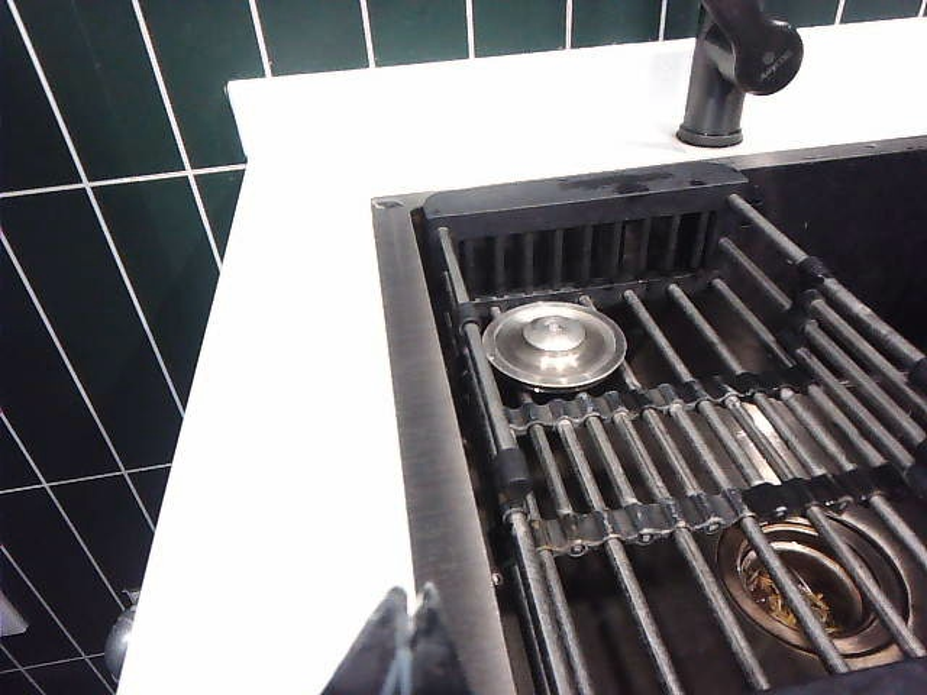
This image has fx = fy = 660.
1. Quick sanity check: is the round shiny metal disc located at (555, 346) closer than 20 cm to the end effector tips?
No
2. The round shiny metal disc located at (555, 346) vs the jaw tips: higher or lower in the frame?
Higher
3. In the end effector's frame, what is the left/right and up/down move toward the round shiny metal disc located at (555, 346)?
5.3 cm to the right, 10.5 cm down
